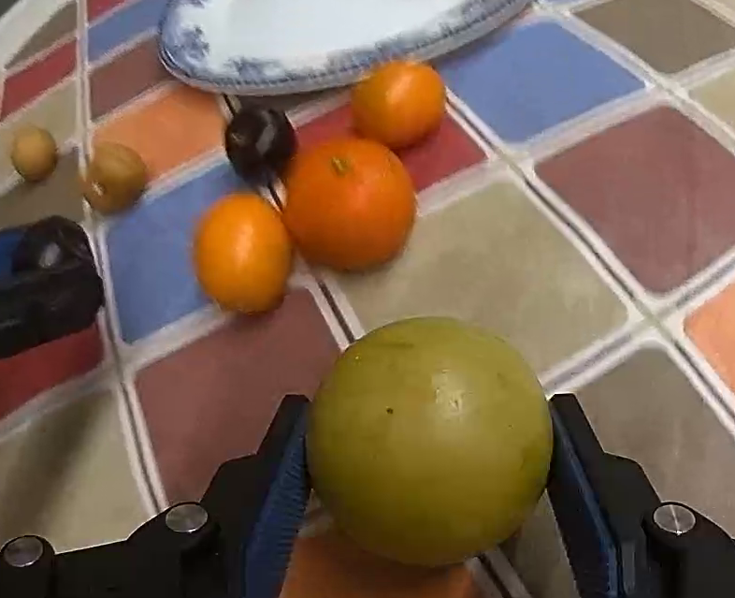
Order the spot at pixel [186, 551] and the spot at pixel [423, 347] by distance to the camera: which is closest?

the spot at pixel [186, 551]

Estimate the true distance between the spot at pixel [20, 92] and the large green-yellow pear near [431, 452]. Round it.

about 38 centimeters

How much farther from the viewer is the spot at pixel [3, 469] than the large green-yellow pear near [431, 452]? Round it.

about 9 centimeters

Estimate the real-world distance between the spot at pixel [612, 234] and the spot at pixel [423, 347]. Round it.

about 11 centimeters

